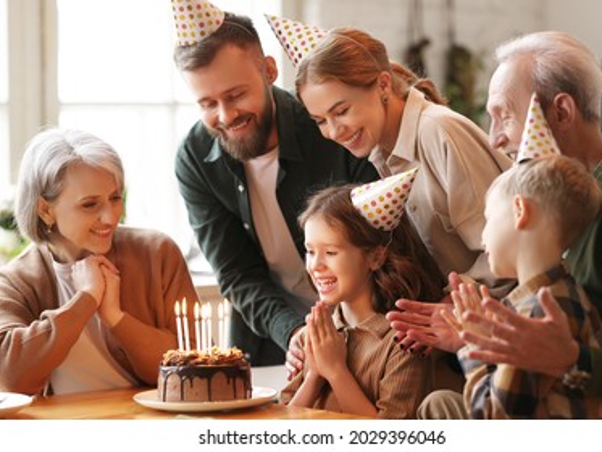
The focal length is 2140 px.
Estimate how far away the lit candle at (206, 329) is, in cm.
420.3
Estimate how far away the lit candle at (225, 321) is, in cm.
420.8
